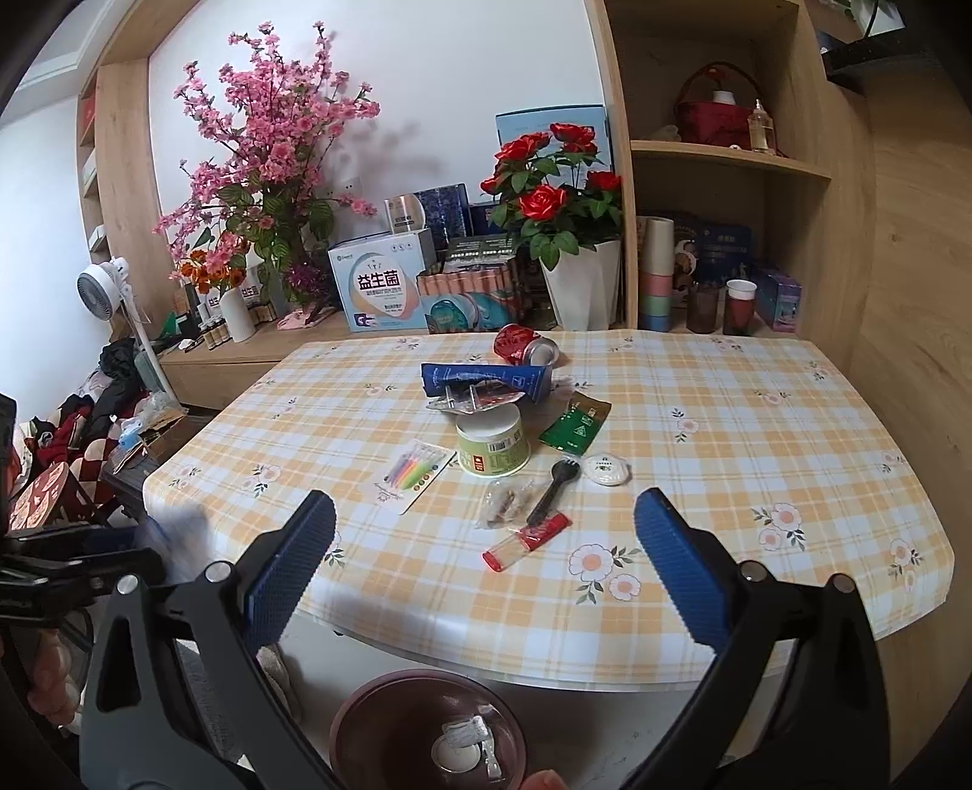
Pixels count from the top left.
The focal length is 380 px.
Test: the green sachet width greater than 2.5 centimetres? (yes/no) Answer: yes
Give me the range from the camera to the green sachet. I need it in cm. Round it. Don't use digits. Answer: forty-four centimetres
